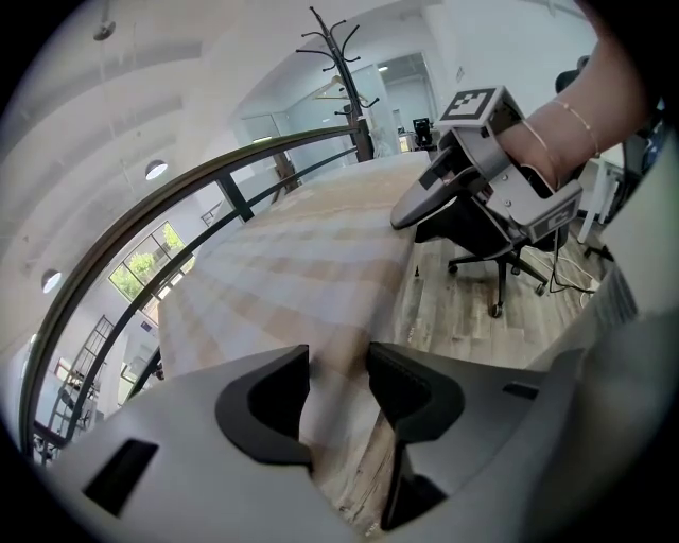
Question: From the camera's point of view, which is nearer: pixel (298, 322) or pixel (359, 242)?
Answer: pixel (298, 322)

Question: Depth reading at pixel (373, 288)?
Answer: 12.3 centimeters

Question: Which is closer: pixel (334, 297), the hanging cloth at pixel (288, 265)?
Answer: pixel (334, 297)

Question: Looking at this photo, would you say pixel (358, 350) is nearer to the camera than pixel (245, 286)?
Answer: yes

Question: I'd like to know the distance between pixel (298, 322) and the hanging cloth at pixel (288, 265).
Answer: 7.4 centimeters

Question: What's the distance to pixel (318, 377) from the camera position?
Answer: 9.6 centimeters

